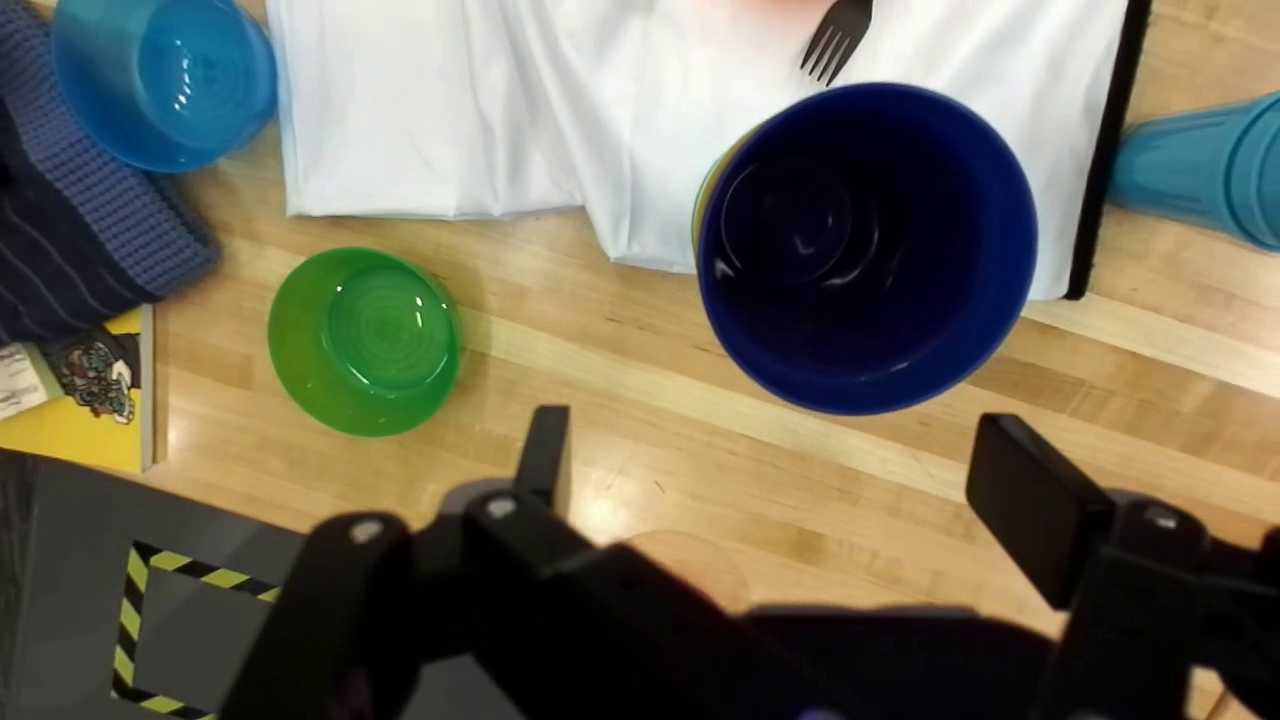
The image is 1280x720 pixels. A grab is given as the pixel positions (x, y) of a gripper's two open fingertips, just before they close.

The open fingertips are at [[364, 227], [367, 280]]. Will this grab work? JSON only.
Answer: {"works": true}

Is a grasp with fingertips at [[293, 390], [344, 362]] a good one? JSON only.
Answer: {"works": true}

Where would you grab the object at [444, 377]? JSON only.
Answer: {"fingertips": [[304, 248], [340, 299]]}

